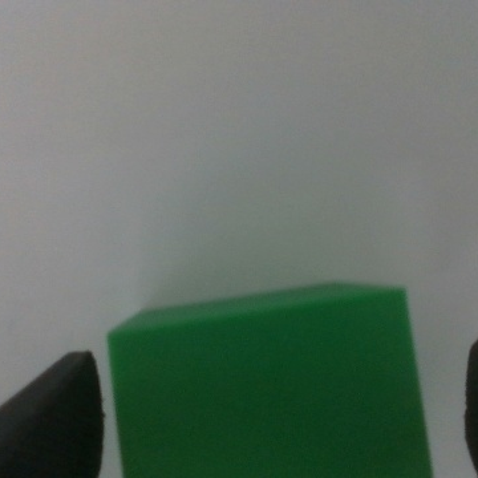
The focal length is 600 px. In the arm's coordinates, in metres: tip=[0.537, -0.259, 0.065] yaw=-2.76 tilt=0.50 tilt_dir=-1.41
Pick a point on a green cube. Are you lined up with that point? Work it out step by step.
Green cube: at (270, 389)
Where the gripper would land: (294, 386)
Gap right in the image ≈ -0.006 m
Gap up in the image ≈ 0.000 m
Image right, in the arm's axes = (cos(yaw), sin(yaw)) = (cos(-2.76), sin(-2.76)) = (-0.928, -0.372)
Image up, in the arm's axes = (-sin(yaw), cos(yaw)) = (0.372, -0.928)
Move = gap right * image right + gap up * image up = -0.006 * (-0.928, -0.372) + 0.000 * (0.372, -0.928) = (0.006, 0.002) m
New position = tip + move = (0.537, -0.259) + (0.006, 0.002) = (0.543, -0.257) m
Distance to move = sqrt(0.006^2 + 0.002^2) = 0.006 m
Lined up (within 0.02 m)? 0.006 < 0.02, so yes
